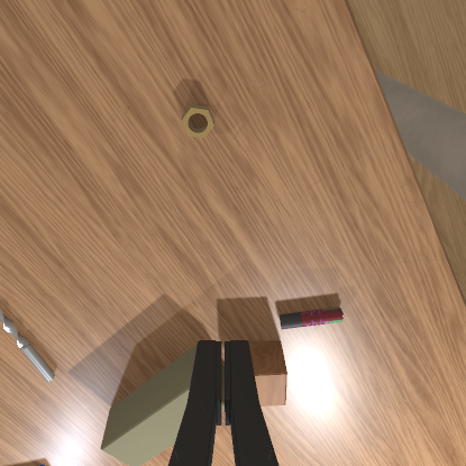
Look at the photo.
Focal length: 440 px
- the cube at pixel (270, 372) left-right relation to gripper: Right
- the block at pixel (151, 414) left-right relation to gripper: Left
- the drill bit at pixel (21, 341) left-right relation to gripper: Left
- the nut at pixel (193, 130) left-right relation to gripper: Left
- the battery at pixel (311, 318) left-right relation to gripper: Right
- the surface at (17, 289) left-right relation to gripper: Left
